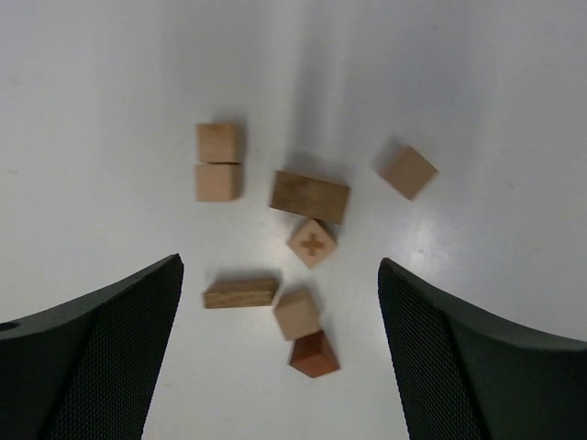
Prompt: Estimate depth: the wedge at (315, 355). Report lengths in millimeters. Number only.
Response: 292

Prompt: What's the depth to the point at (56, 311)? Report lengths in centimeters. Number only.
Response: 8.9

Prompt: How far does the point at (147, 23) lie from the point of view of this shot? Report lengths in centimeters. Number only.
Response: 29.6

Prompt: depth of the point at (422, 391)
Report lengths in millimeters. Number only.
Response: 98

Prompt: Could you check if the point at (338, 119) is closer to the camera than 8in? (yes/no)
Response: no

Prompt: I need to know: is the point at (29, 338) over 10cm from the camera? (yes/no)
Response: no

